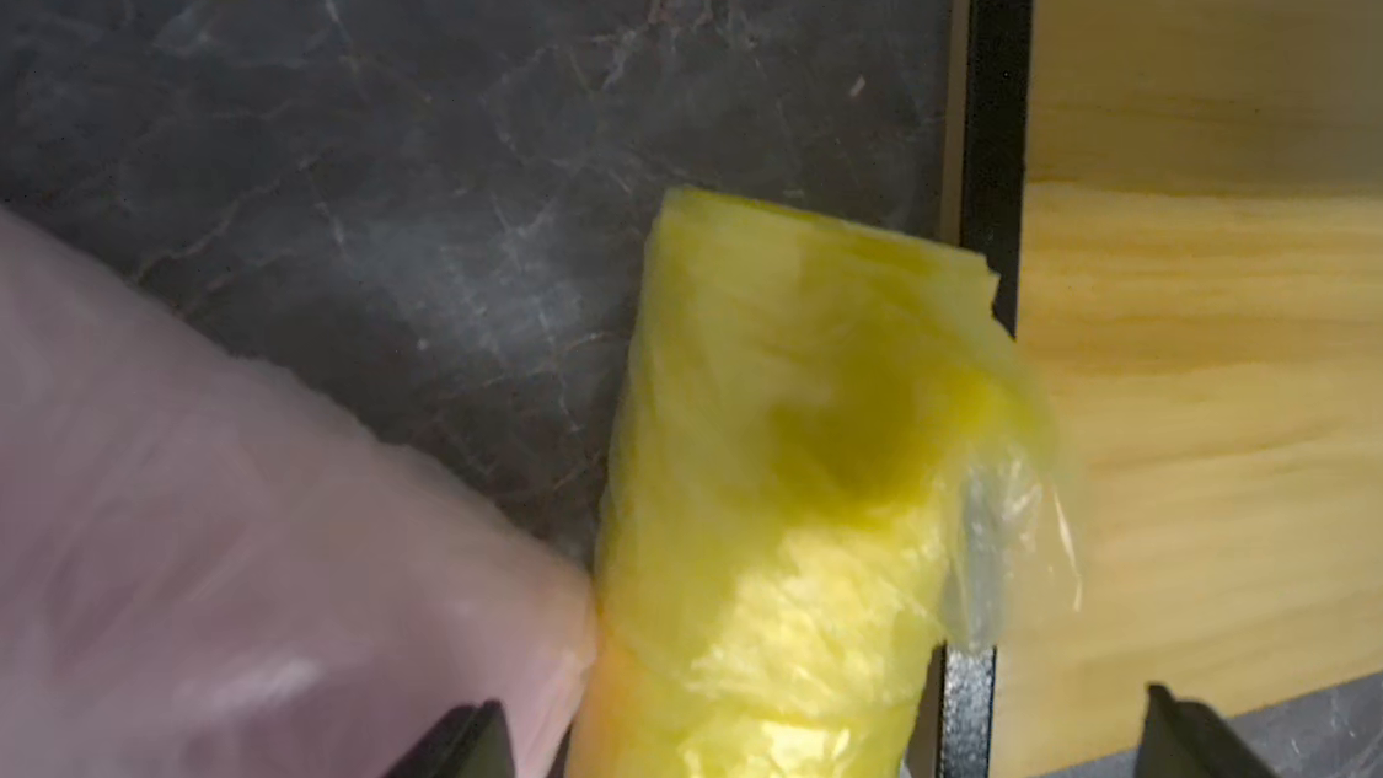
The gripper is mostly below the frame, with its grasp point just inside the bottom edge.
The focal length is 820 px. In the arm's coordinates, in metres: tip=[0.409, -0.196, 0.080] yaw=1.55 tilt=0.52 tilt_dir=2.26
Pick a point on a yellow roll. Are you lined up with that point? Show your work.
Yellow roll: at (771, 599)
Spot straight below the gripper: (759, 672)
Error right in the image ≈ 0.002 m
Error up in the image ≈ 0.010 m
Image right, in the arm's axes = (cos(yaw), sin(yaw)) = (cos(1.55), sin(1.55)) = (0.021, 1.000)
Image up, in the arm's axes = (-sin(yaw), cos(yaw)) = (-1.000, 0.021)
Move = error right × image right + error up × image up = 0.002 × (0.021, 1.000) + 0.010 × (-1.000, 0.021) = (-0.010, 0.002) m
Target = tip + move = (0.409, -0.196) + (-0.010, 0.002) = (0.399, -0.194) m
Length of the move = √((-0.010)² + 0.002²) = 0.010 m
Lined up (within 0.02 m)? 0.010 < 0.02, so yes
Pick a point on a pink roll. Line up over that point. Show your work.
Pink roll: at (4, 473)
Spot straight below the gripper: (759, 672)
Error right in the image ≈ -0.078 m
Error up in the image ≈ 0.035 m
Image right, in the arm's axes = (cos(yaw), sin(yaw)) = (cos(1.55), sin(1.55)) = (0.021, 1.000)
Image up, in the arm's axes = (-sin(yaw), cos(yaw)) = (-1.000, 0.021)
Move = error right × image right + error up × image up = -0.078 × (0.021, 1.000) + 0.035 × (-1.000, 0.021) = (-0.037, -0.077) m
Target = tip + move = (0.409, -0.196) + (-0.037, -0.077) = (0.372, -0.273) m
Length of the move = √((-0.037)² + (-0.077)²) = 0.085 m
Lined up before moving (within 0.02 m)? 0.085 ≥ 0.02, so no
